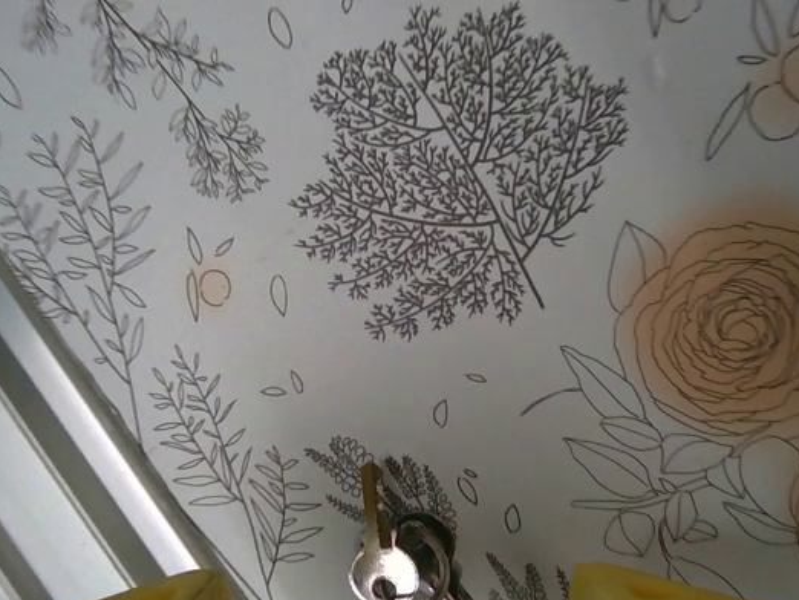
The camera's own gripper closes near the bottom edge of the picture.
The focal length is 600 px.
> How far to go forward till I'm level with the key located at <383, 574> (cm)?
About 1.9 cm along the axis.
> Give the horizontal offset in the image from the fingertips to the key located at <383, 574>. Answer in cm.
Approximately 0.3 cm to the left.
